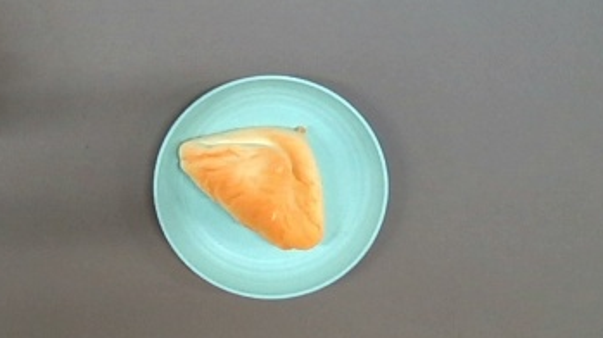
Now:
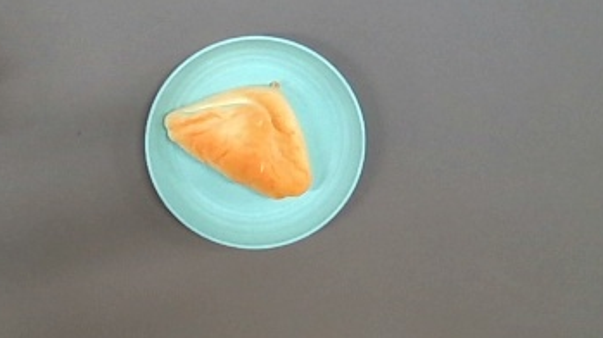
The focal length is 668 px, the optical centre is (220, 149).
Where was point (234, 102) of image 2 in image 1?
[255, 142]
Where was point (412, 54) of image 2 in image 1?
[449, 120]
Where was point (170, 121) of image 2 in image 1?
[185, 151]
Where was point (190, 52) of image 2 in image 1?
[218, 81]
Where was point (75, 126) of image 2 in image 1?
[84, 139]
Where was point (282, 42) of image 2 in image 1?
[316, 87]
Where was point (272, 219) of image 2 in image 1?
[274, 269]
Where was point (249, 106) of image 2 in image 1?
[271, 149]
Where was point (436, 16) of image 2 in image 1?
[481, 84]
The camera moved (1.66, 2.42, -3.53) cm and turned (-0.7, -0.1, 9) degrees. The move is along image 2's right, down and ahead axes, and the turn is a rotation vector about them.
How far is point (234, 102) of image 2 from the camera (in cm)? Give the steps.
In image 1: (255, 142)
Lens distortion: small
Corrected for the turn = (255, 142) rotated by (0.7, 0.1, -9) degrees = (254, 128)
Disparity in y = 128 - 102 = 26 px
Pixels from centre = 128 - 149 = -21 px
Depth = (focal length · move down - pixels from centre · move ahead) / disparity = (668 · 2.42 - (-21) · (-3.53)) / 26 = (1616.56 - 74.13) / 26 = 1542.43 / 26 = 59.3 cm
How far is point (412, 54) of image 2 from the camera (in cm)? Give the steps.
In image 1: (449, 120)
Lens distortion: small
Corrected for the turn = (449, 120) rotated by (0.7, 0.1, -9) degrees = (443, 76)
Disparity in x = 443 - 412 = 31 px
Pixels from centre = 443 - 220 = 223 px
Depth = (focal length · move right - pixels from centre · move ahead) / disparity = (668 · 1.66 - 223 · (-3.53)) / 31 = (1108.88 - (-787.19)) / 31 = 1896.07 / 31 = 61.2 cm
